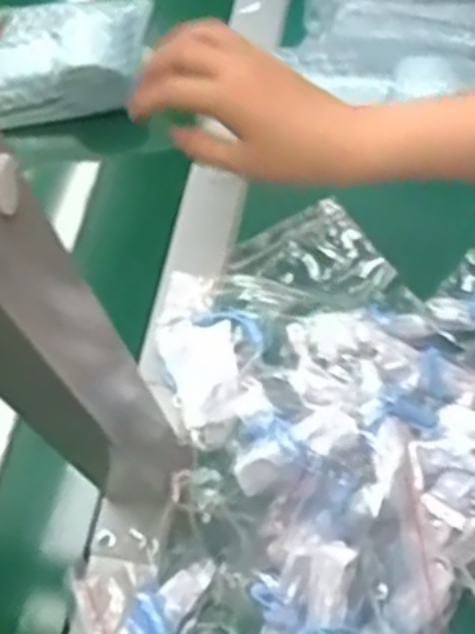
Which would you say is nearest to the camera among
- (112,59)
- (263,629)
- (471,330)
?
(263,629)

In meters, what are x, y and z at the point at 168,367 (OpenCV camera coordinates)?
(-0.041, 0.030, 0.545)

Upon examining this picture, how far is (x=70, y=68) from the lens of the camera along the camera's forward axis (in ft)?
1.951

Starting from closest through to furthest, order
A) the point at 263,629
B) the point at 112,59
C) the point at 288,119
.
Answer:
the point at 288,119 → the point at 263,629 → the point at 112,59

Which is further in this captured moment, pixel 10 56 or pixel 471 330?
pixel 10 56

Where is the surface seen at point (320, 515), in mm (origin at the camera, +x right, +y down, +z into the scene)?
(47, 108, 500)

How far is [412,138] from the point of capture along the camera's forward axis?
41.7 cm

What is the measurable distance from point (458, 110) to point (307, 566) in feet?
0.823

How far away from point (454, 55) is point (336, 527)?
0.307m

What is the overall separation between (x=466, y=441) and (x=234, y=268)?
18.4 centimetres

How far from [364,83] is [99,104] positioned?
0.199m

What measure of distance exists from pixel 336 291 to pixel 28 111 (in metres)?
0.256

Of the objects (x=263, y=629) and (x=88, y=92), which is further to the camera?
(x=88, y=92)

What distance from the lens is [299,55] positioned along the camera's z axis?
22.83 inches

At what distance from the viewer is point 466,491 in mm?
485

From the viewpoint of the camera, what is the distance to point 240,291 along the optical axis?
0.566m

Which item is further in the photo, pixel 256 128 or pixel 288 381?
pixel 288 381

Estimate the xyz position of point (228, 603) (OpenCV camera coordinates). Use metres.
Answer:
(-0.004, 0.156, 0.512)

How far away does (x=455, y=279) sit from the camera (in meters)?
0.562

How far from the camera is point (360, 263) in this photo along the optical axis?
0.574m

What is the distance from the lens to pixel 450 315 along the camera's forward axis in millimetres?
536

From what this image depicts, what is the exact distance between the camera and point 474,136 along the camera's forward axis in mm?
405

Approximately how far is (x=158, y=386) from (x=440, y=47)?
289mm
